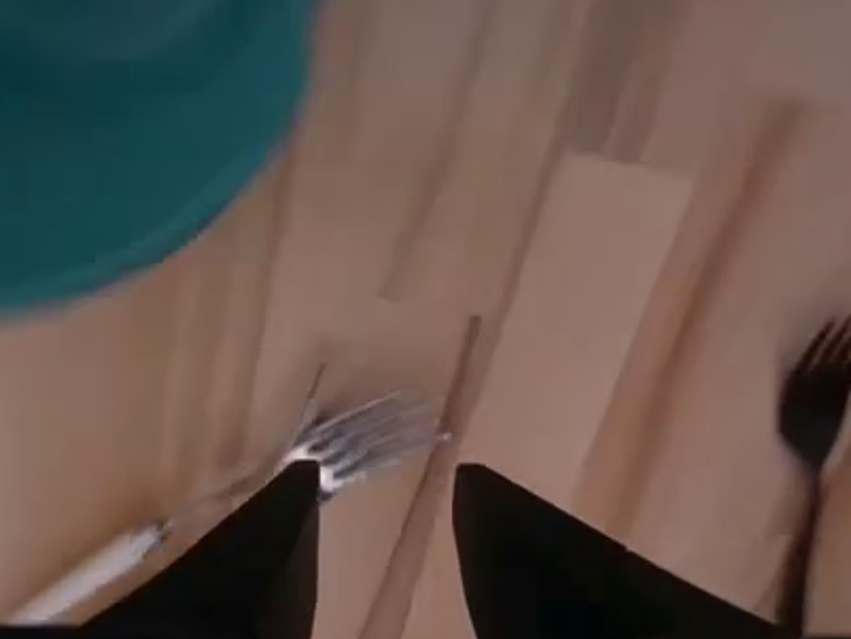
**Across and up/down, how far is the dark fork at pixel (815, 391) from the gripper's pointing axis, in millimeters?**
146 mm right, then 24 mm down

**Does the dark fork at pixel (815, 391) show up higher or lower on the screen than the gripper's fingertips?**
higher

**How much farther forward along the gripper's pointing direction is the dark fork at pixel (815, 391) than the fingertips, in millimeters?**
113 mm

